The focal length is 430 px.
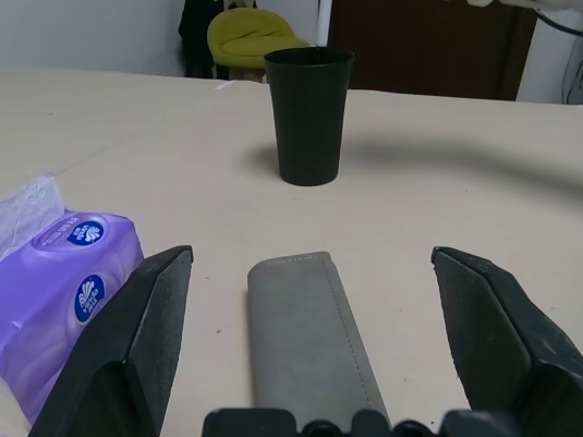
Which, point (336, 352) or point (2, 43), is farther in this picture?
point (2, 43)

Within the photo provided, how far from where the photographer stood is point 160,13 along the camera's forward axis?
2.12 meters

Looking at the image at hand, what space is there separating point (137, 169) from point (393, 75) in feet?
6.06

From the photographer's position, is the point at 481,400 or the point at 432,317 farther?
the point at 432,317

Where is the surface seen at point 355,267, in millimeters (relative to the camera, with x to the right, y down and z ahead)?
(48, 36, 316)

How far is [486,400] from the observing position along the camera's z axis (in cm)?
9.1

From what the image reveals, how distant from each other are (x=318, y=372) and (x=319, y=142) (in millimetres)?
251

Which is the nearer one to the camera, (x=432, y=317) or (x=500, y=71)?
(x=432, y=317)

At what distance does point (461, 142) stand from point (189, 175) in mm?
321

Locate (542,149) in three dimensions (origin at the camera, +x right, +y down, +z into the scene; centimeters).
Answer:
(28.3, -7.8, 48.9)

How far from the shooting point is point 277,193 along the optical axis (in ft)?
1.39

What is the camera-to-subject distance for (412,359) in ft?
0.79

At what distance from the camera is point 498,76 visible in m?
1.96

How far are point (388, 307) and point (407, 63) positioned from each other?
1.99 m

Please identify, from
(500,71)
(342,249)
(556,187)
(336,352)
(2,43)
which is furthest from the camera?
(500,71)

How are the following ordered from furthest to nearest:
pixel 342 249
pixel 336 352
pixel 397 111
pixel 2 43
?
pixel 2 43, pixel 397 111, pixel 342 249, pixel 336 352

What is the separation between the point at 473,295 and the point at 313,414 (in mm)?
111

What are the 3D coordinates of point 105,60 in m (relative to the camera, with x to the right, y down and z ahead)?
(-0.788, -0.670, 1.813)

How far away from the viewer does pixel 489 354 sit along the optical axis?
0.301 ft

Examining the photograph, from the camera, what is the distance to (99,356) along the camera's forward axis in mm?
76

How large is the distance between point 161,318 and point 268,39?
85.06 inches

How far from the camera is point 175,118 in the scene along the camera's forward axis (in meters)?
0.64

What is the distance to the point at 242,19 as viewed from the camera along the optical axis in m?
2.04
